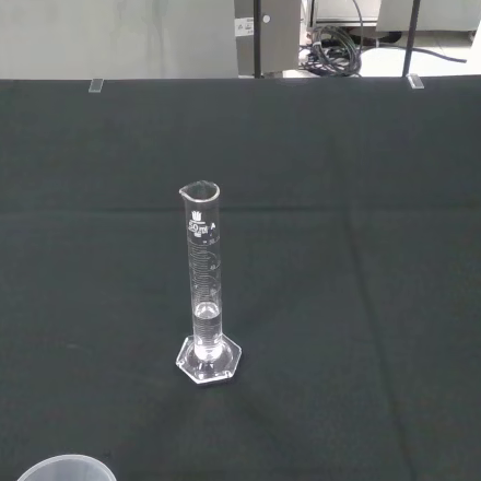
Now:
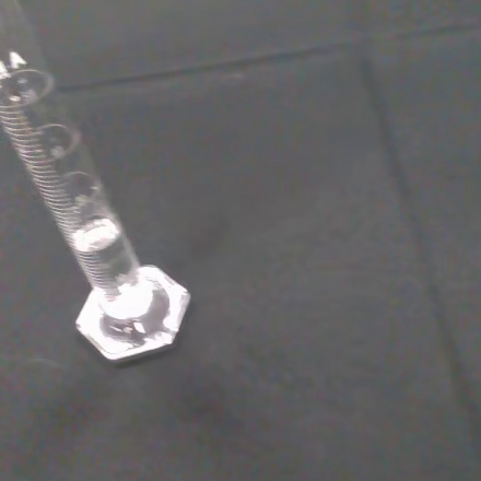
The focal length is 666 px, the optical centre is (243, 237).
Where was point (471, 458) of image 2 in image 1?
[398, 454]
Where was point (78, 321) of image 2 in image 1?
[177, 359]
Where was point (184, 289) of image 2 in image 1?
[239, 347]
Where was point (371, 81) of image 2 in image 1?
[350, 233]
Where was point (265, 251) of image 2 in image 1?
[286, 331]
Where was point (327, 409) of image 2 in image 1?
[323, 423]
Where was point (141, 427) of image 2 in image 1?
[217, 423]
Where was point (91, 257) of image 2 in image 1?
[203, 322]
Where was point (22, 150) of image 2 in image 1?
[195, 264]
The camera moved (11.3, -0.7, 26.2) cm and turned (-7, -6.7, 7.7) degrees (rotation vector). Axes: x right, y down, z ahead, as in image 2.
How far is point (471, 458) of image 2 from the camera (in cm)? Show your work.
Match in image 1: (398, 454)
Lens distortion: small
Without the rotation = (398, 454) rotated by (7, 6.7, -7.7) degrees = (499, 346)
Shift in y = 346 - 458 = -112 px
Pixels from centre = 346 - 237 = 109 px
Depth = (focal length * move down - pixels from centre * move ahead) / shift = (666 * (-0.7) - 109 * 26.2) / (-112) = (-466.2 - 2855.8) / (-112) = -3322 / (-112) = 29.7 cm
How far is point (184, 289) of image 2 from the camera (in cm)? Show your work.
Match in image 1: (239, 347)
Lens distortion: small
Without the rotation = (239, 347) rotated by (7, 6.7, -7.7) degrees = (326, 260)
Shift in x = 326 - 184 = 142 px
Pixels from centre = 326 - 243 = 83 px
Depth = (focal length * move right - pixels from centre * move ahead) / shift = (666 * 11.3 - 83 * 26.2) / 142 = (7525.8 - 2174.6) / 142 = 5351.2 / 142 = 37.7 cm
